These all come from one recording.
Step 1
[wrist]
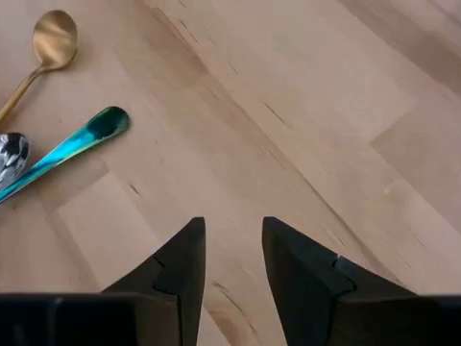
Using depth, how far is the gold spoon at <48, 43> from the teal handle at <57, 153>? 8 cm
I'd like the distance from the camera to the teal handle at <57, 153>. 18 cm
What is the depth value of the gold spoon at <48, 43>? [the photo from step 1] 21 cm
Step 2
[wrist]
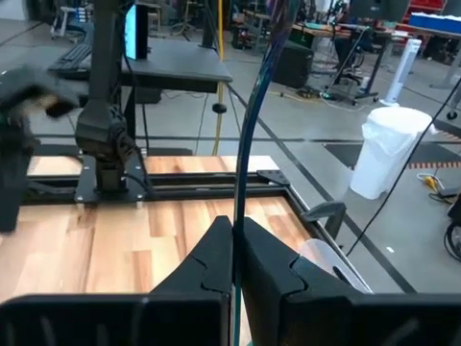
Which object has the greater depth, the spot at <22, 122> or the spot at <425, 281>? the spot at <425, 281>
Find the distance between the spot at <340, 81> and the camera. 476 cm
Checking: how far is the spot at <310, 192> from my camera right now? 228 cm
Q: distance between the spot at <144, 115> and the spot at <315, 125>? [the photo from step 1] 11 cm
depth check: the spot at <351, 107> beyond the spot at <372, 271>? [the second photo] yes
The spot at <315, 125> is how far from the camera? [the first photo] 20 cm
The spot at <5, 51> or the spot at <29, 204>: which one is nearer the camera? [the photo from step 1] the spot at <29, 204>
